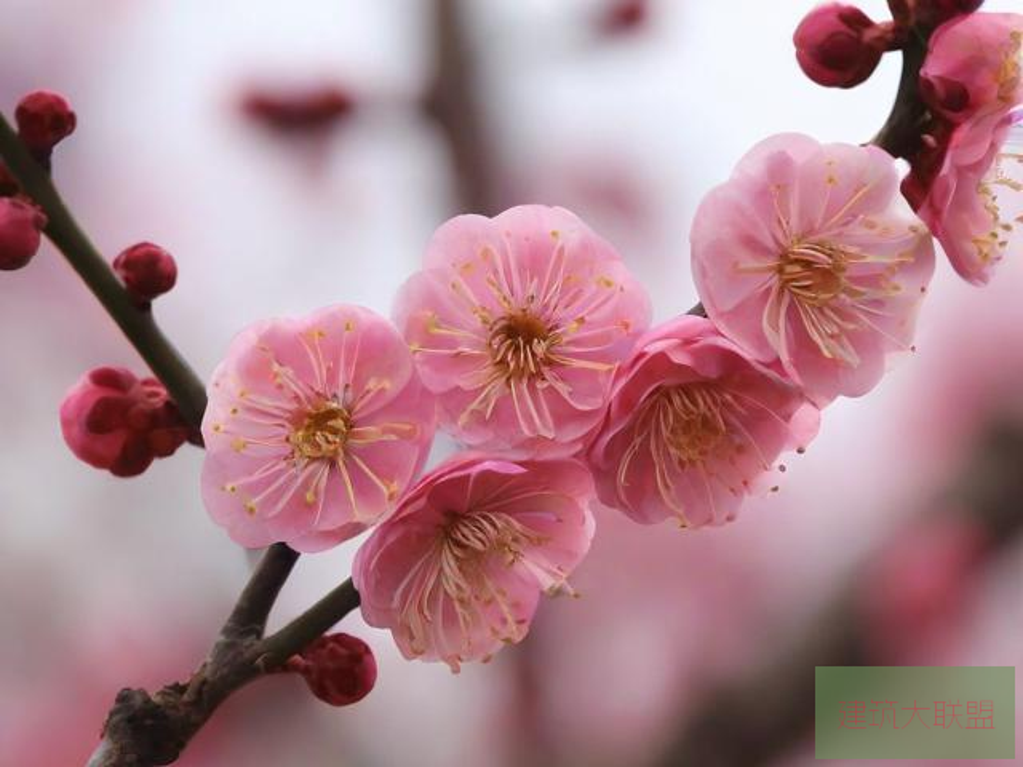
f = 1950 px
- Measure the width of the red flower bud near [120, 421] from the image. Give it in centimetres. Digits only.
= 1.0
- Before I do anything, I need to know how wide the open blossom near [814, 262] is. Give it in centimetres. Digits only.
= 2.5
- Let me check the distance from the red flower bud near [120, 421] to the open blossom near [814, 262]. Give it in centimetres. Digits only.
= 7.0
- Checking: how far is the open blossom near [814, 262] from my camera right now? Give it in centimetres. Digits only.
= 18.8
